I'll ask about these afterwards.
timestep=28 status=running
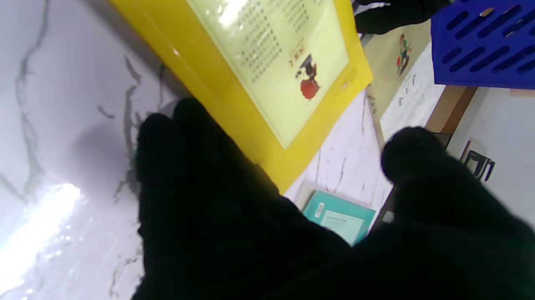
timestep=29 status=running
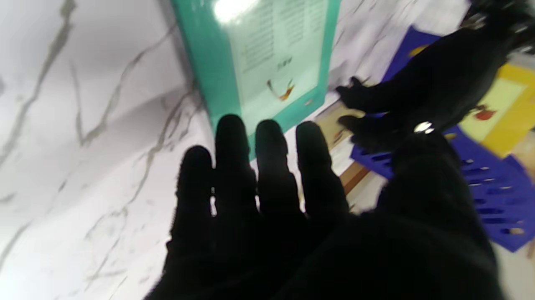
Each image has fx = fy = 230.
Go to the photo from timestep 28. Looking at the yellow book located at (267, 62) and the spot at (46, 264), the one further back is the yellow book located at (267, 62).
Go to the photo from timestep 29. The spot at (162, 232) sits 19.4 cm from the camera.
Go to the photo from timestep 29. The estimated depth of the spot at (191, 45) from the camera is 13.5 cm.
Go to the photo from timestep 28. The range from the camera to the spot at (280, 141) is 16.5 cm.
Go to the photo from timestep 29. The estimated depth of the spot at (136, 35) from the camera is 11.0 cm.
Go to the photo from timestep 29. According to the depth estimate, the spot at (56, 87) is 9.6 cm from the camera.
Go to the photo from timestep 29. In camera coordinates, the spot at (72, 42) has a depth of 9.3 cm.
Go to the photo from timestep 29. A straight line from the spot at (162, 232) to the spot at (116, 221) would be 4.8 cm long.
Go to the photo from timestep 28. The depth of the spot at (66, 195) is 9.6 cm.
